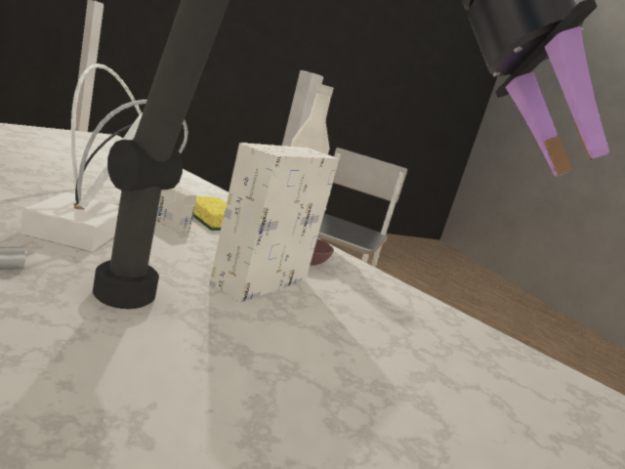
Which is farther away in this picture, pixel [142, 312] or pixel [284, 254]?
pixel [284, 254]
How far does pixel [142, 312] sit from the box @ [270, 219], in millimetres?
approx. 196 mm
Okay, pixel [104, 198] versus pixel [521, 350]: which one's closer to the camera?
pixel [521, 350]
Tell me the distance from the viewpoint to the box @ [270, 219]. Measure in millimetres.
approx. 651 mm
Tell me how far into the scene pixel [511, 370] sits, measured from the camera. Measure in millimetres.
approx. 683 mm
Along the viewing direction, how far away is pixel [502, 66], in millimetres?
approx. 335 mm
